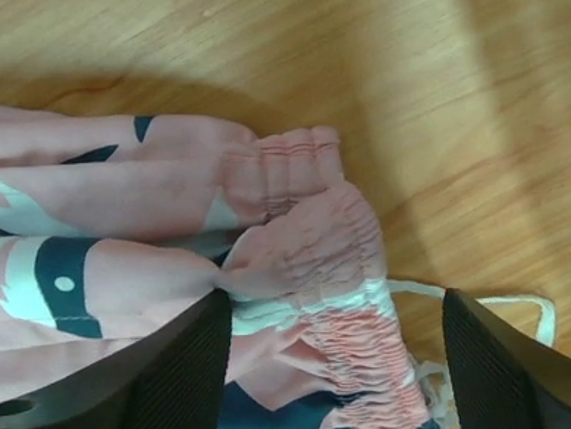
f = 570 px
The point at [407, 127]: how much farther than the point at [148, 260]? 31 mm
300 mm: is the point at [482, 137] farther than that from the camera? no
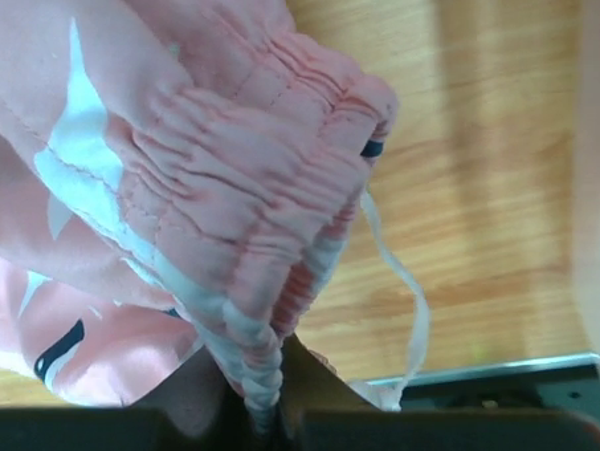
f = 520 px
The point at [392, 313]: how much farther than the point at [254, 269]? 232 mm
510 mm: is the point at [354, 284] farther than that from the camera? no
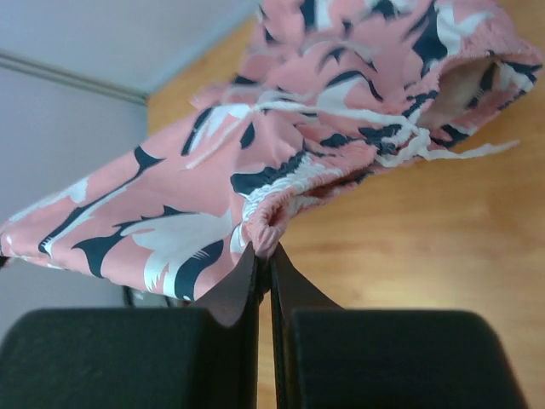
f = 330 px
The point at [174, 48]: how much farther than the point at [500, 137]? 425 mm
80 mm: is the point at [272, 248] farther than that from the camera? yes
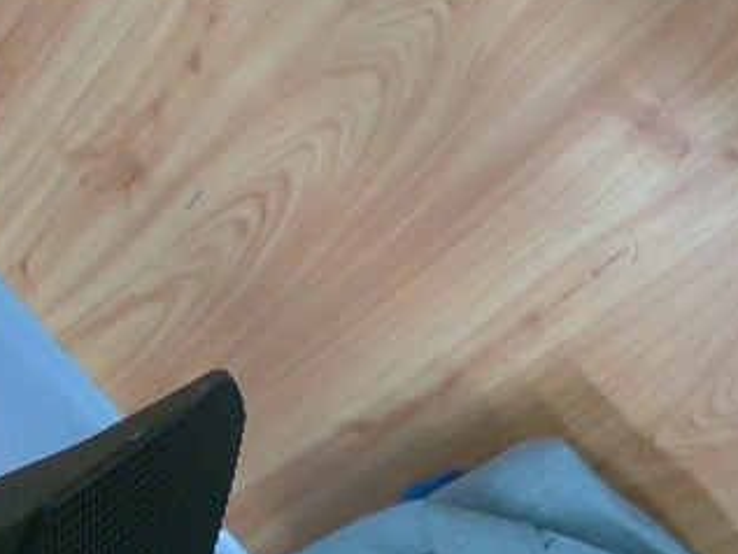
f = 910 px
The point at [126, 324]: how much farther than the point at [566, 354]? 89 mm
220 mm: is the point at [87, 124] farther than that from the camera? yes
